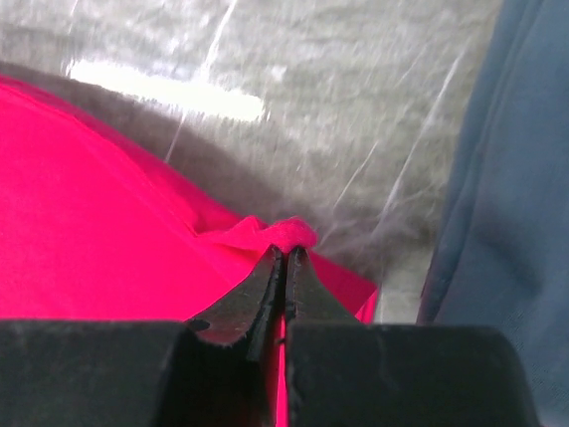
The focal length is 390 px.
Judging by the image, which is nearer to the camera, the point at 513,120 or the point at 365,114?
the point at 513,120

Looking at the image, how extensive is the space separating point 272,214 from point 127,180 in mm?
79

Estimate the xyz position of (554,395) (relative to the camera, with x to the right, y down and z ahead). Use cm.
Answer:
(8.9, 6.0, 12.5)

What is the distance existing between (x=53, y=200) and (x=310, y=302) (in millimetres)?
203

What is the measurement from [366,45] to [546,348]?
0.148m

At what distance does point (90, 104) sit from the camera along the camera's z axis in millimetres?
217

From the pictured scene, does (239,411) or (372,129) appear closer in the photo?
(239,411)

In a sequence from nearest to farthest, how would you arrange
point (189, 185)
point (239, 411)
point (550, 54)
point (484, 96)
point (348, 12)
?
point (239, 411), point (550, 54), point (484, 96), point (348, 12), point (189, 185)

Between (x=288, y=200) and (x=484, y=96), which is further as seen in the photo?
(x=288, y=200)

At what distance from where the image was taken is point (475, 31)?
0.578 feet

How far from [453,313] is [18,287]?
10.21 inches

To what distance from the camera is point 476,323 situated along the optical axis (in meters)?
0.130

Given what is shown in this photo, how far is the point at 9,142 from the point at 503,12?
25.7 centimetres

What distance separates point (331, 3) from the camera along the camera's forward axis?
0.605 ft

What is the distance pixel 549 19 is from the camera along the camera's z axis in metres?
0.114

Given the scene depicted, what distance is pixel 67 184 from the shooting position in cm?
22.7

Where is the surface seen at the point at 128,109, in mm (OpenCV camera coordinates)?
(-84, -56, 214)

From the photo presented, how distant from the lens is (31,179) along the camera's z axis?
0.232 metres

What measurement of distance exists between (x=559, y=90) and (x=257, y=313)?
0.382ft

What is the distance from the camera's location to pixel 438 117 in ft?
0.615

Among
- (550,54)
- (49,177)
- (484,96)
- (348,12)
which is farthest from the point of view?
(49,177)

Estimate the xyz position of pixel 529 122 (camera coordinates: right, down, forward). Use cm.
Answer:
(8.0, -3.0, 12.3)

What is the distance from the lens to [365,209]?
0.669ft
